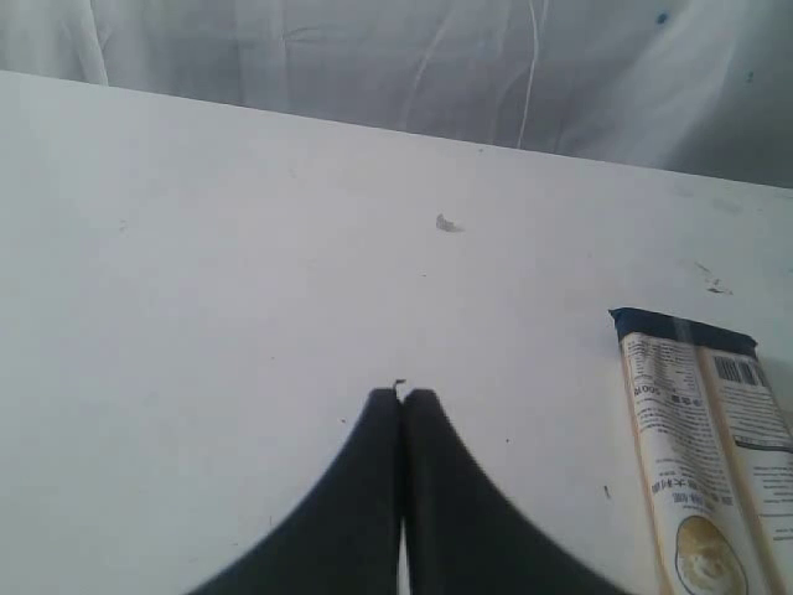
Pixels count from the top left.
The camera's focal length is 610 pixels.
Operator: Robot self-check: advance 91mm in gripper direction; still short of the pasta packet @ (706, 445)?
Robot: yes
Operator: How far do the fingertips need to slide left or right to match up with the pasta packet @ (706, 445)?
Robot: right by 0.165m
